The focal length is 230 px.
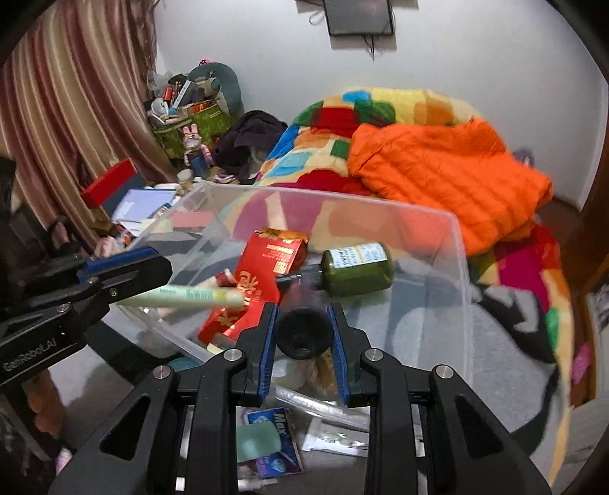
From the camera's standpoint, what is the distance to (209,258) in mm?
263

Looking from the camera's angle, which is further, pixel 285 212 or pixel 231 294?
pixel 285 212

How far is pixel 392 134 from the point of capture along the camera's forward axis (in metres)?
0.46

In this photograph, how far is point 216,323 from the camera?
0.19 m

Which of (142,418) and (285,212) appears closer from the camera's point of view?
(142,418)

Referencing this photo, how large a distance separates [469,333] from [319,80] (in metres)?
1.71

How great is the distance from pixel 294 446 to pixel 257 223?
21.0 cm

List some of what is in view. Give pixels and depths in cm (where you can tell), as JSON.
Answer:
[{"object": "clear plastic bin", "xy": [342, 201]}, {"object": "purple cap", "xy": [302, 333], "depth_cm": 9.9}, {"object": "green bottle", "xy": [357, 272], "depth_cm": 17.6}, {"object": "red packet", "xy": [263, 274], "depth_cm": 21.0}, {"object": "blue sachet", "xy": [289, 450], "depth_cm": 10.6}]

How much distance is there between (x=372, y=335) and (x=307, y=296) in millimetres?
93

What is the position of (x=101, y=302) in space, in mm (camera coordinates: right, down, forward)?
(-95, 24, 82)

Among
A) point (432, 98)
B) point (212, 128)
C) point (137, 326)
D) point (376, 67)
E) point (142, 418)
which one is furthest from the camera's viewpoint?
point (212, 128)

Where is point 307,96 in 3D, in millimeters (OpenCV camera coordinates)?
(60, -1108, 1398)

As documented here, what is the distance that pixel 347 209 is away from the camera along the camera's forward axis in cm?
19.7

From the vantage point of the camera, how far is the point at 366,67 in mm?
1115

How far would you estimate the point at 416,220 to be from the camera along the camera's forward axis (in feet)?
0.58

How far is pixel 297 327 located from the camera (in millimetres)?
99

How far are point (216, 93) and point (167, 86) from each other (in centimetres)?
50.7

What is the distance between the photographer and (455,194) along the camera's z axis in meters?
0.34
